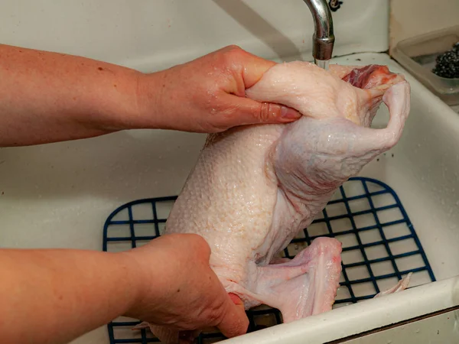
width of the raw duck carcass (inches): 7
